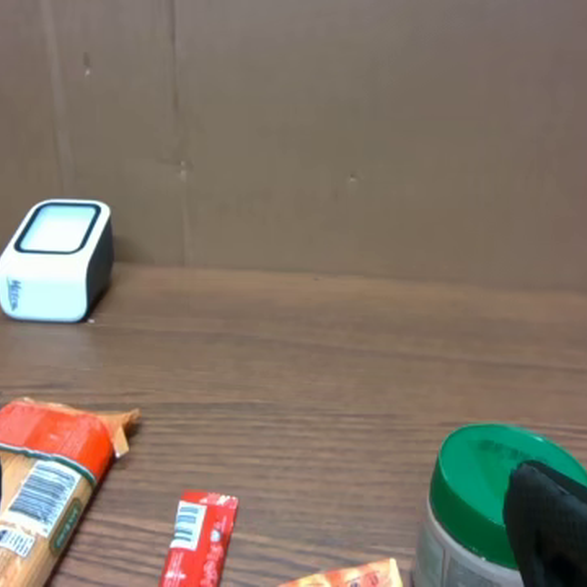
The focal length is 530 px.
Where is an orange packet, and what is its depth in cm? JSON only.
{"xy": [54, 442], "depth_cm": 32.0}
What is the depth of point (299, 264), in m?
0.625
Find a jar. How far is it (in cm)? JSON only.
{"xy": [463, 556], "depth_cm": 22.3}
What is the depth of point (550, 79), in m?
0.502
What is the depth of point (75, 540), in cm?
29.6
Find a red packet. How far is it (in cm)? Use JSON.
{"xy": [206, 511], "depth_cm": 30.4}
